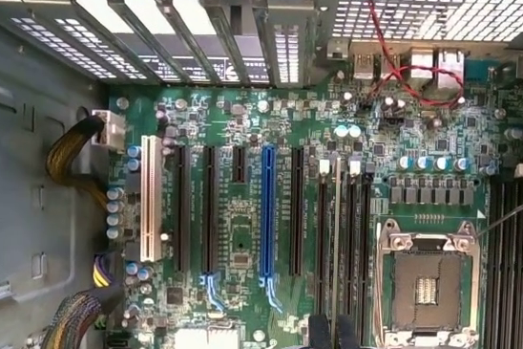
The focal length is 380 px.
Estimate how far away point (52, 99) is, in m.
0.215
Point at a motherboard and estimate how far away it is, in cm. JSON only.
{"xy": [242, 233], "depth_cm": 26.7}
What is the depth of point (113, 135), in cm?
24.3
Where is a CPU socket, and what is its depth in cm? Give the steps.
Position in the image: (427, 291)
Endpoints: (424, 346), (428, 233)
Size in pixels = √((428 − 424)² + (346 − 233)²) = 113 px
True size ≈ 8.2 cm
Distance = focal length × true size / size in pixels = 380 × 8.2 / 113 = 27.6 cm
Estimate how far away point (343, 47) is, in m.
0.233
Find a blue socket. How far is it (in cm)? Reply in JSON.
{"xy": [266, 216], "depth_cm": 25.7}
